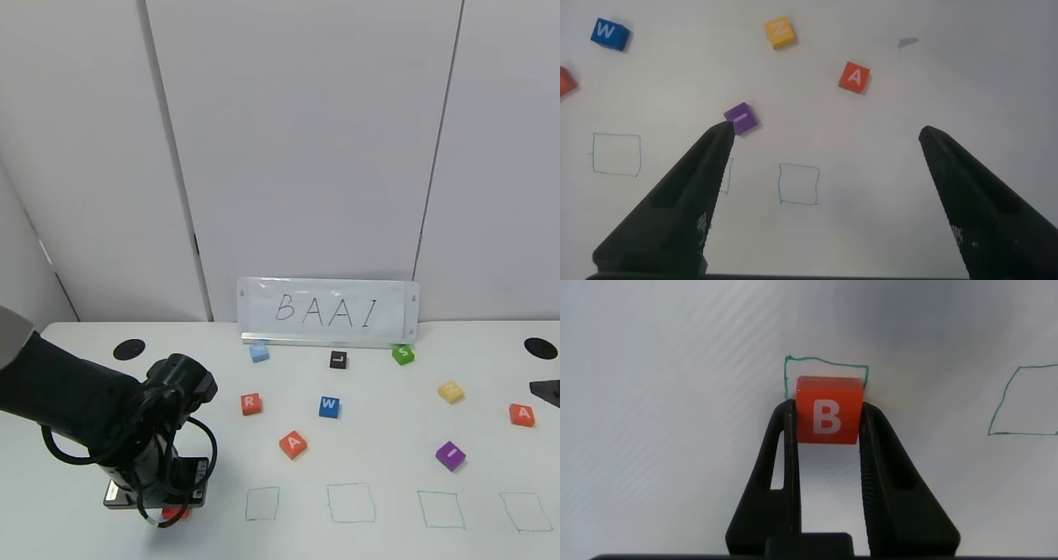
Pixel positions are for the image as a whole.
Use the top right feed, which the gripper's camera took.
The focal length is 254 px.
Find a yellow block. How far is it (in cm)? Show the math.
Location: (779, 32)
Edge pixels: (775, 18), (784, 46)
Size in pixels = sqrt((784 - 775)^2 + (46 - 18)^2) = 29 px
Actual size ≈ 3.5 cm
Depth = focal length * actual size / size in pixels = 254 * 3.5 / 29 = 30.7 cm
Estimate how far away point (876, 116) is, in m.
0.33
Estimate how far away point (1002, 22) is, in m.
0.34
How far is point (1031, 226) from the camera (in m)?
0.07
